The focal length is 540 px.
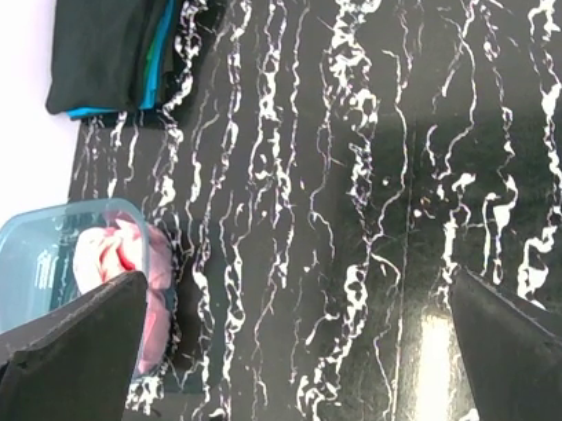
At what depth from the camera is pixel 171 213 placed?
0.73 meters

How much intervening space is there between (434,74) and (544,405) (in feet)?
1.59

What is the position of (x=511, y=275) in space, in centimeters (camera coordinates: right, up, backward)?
(19.9, -5.6, -45.7)

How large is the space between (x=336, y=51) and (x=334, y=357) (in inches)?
13.30

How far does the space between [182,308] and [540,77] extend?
47.9 cm

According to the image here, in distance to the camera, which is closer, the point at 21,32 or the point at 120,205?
the point at 120,205

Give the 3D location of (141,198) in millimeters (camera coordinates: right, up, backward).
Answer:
(-197, 17, -771)

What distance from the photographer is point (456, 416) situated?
46.3 centimetres

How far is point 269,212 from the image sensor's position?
627mm

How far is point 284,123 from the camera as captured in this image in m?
0.64

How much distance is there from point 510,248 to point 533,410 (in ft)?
1.30

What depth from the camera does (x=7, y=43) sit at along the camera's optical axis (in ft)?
2.80

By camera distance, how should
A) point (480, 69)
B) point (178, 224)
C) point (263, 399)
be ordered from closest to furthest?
point (480, 69) → point (263, 399) → point (178, 224)

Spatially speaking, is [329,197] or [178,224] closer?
[329,197]

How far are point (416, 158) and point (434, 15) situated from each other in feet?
0.50

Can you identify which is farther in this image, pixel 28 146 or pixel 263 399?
pixel 28 146

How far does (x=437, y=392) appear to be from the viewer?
1.563 ft

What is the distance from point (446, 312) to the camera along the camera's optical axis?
0.48m

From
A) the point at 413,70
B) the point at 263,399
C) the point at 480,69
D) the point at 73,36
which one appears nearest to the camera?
the point at 480,69

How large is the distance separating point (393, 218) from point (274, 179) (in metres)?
0.16

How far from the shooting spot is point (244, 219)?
2.130ft

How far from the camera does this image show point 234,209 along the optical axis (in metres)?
0.66

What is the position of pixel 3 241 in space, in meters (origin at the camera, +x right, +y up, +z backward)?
(-0.417, -0.047, -0.824)
